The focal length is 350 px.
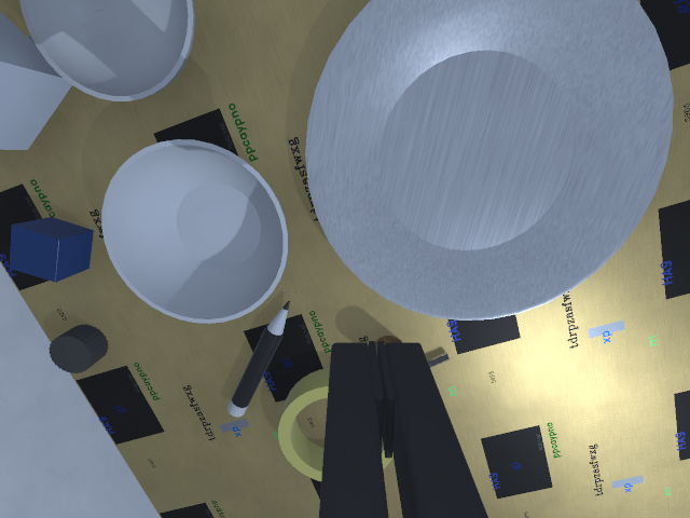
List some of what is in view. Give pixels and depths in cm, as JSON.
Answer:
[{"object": "plate", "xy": [487, 147], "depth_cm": 22.8}, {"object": "block", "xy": [50, 248], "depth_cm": 22.9}, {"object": "marker", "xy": [258, 364], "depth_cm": 26.8}, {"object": "bolt", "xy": [438, 360], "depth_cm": 27.1}, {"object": "cap", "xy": [79, 349], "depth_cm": 26.5}, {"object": "bowl", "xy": [194, 231], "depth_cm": 25.1}]

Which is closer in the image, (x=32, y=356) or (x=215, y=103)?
(x=215, y=103)

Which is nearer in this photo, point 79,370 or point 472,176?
point 472,176

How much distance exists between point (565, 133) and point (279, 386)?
0.924 ft

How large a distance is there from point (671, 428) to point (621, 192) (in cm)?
21.9

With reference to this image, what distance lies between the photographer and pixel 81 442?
61.9 cm

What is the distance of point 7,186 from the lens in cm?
25.1

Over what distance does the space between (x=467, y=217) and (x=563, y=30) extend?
11.9 centimetres

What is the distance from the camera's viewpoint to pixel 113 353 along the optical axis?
0.29 meters

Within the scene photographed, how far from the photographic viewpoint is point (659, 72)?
199mm

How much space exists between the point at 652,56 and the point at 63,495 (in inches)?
35.07

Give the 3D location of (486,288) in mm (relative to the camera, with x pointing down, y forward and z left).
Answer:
(21, 246, -101)

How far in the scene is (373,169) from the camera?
0.765 ft

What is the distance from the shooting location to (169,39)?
216 mm

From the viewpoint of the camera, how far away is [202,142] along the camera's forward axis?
196mm

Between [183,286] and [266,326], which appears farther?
[266,326]

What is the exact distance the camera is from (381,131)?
8.93 inches

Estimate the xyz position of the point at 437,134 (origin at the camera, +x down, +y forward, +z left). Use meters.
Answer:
(-0.082, 0.227, -0.060)
